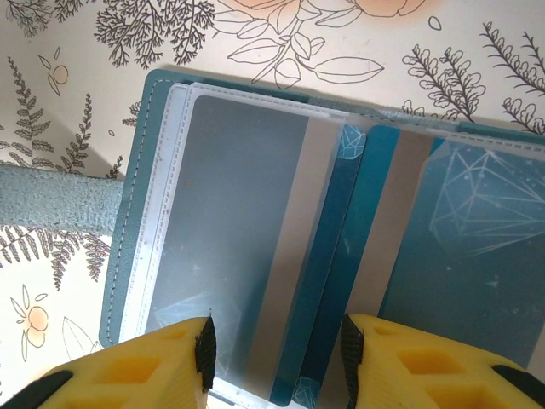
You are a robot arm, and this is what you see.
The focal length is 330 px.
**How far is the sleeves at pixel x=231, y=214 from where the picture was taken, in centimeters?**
around 10.3 centimeters

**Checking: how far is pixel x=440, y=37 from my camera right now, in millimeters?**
around 95 millimeters

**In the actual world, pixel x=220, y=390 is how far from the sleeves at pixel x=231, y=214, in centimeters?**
around 6.0 centimeters

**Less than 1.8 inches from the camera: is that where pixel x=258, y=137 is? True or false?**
false

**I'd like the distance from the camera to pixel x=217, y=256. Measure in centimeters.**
around 10.5 centimeters

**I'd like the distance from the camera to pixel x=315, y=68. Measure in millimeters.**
around 105 millimeters

